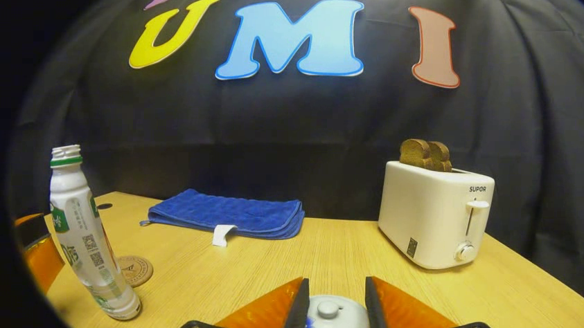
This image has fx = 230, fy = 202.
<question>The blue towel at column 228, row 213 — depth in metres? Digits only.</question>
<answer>0.446</answer>
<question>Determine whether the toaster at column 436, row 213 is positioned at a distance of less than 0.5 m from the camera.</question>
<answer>yes</answer>
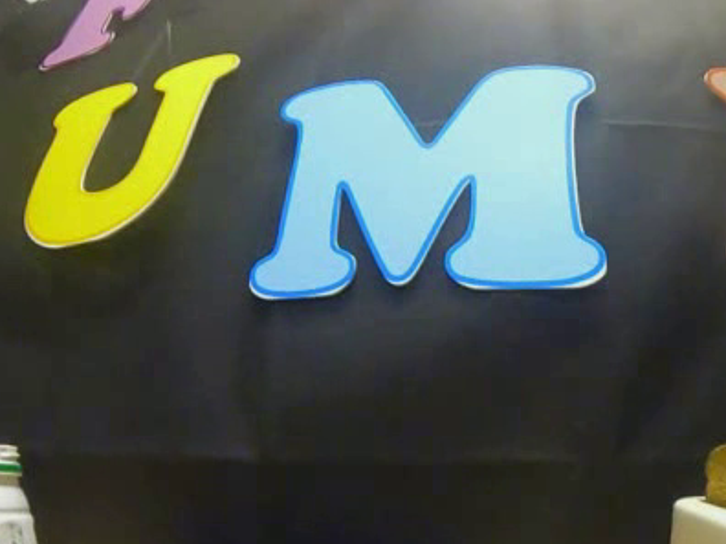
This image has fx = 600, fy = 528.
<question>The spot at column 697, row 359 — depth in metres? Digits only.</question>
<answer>0.463</answer>
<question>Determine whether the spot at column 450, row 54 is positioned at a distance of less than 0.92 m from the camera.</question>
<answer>yes</answer>
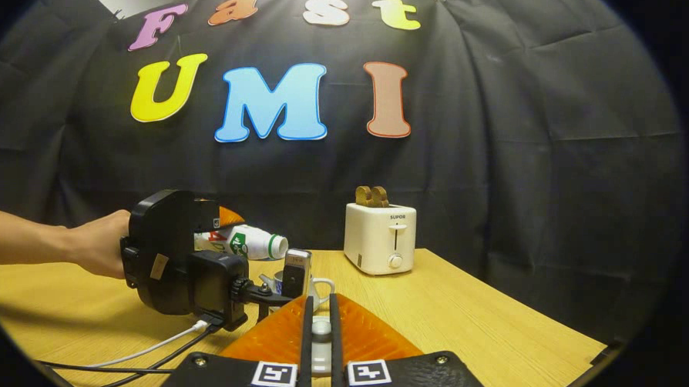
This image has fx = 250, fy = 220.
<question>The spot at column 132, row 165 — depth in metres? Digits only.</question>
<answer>0.619</answer>
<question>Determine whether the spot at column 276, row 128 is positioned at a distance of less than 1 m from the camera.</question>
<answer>yes</answer>
